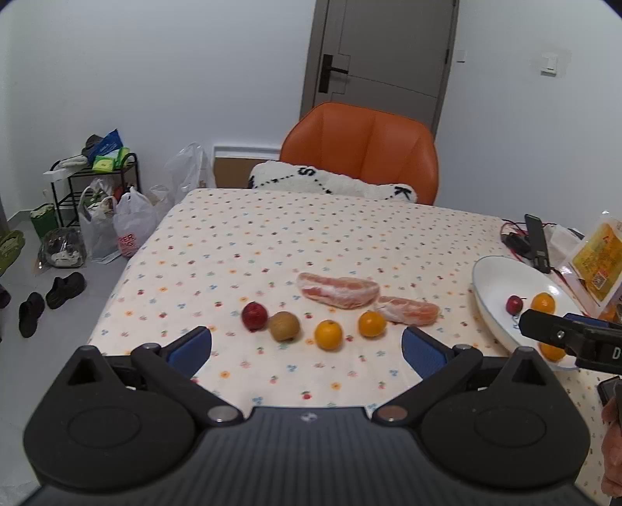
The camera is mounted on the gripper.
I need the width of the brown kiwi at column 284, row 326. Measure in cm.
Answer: About 3 centimetres.
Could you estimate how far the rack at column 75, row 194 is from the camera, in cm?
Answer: About 147 centimetres.
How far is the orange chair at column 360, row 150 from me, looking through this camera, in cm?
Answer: About 84 centimetres.
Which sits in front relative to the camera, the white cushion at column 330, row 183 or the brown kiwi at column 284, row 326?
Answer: The brown kiwi.
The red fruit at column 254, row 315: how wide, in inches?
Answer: About 1 inch.
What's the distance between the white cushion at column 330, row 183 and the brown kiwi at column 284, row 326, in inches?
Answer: About 24 inches.
